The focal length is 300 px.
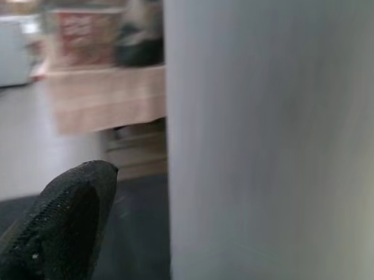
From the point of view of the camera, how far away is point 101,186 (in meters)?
0.081

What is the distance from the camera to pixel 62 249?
0.217 ft

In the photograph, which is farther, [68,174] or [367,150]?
[68,174]

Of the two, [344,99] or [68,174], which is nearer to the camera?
[344,99]

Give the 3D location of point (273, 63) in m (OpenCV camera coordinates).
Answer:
(0.013, -0.012, 0.045)

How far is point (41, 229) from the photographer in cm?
6.2

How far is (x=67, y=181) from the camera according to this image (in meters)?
0.073

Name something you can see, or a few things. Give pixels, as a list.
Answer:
- leg (280, 139)

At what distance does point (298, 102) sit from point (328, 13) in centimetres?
1.4

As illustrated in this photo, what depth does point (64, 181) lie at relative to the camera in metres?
0.073

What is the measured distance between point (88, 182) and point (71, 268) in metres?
0.020

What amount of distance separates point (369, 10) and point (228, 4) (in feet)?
0.067

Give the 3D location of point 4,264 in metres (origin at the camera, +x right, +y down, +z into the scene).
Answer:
(-0.035, 0.024, 0.056)

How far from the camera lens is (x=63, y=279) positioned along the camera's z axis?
67 millimetres

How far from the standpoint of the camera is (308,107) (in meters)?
0.047

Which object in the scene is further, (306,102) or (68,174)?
(68,174)

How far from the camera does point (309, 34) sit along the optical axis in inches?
1.74

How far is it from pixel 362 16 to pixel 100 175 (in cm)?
6.9
